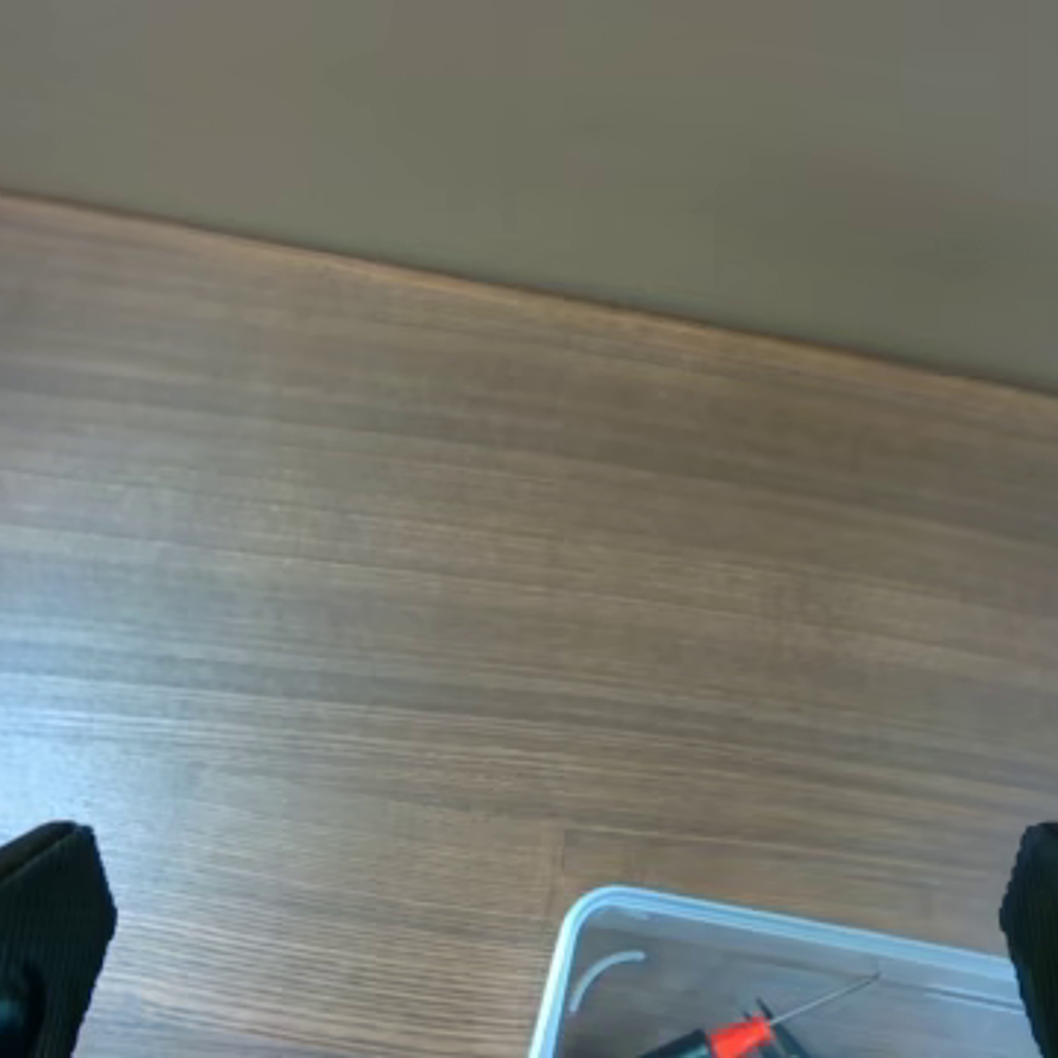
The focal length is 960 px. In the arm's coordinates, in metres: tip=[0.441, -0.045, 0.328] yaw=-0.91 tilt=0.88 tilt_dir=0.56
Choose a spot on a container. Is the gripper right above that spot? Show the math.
Container: at (665, 959)
Spot straight below the gripper: (471, 934)
Offset right in the image ≈ 0.083 m
Offset up in the image ≈ -0.010 m
Image right, in the arm's axes = (cos(yaw), sin(yaw)) = (cos(-0.91), sin(-0.91)) = (0.614, -0.790)
Image up, in the arm's axes = (-sin(yaw), cos(yaw)) = (0.790, 0.614)
Move = offset right × image right + offset up × image up = 0.083 × (0.614, -0.790) + (-0.010) × (0.790, 0.614) = (0.043, -0.072) m
New position = tip + move = (0.441, -0.045) + (0.043, -0.072) = (0.484, -0.117) m
Distance to move = √(0.043² + (-0.072)²) = 0.084 m
Lined up (within 0.02 m)? 0.084 ≥ 0.02, so no
